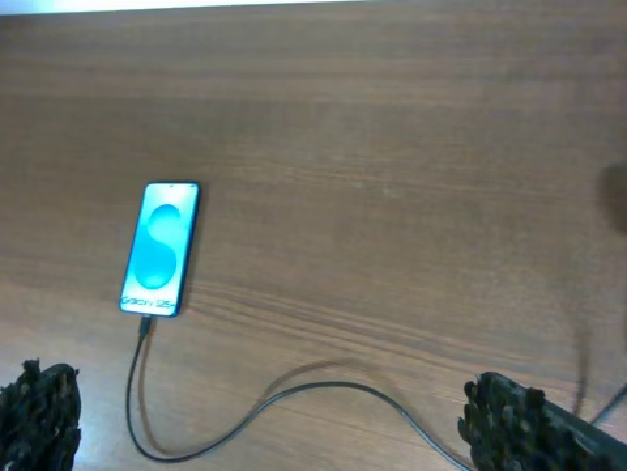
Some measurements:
If I'm looking through this camera, how far away is the phone near 160,253? Tell me briefly.
Roughly 49.2 centimeters.
Should the hand be moved left or right to match up with the phone near 160,253? Tell me briefly.
Left for the phone near 160,253.
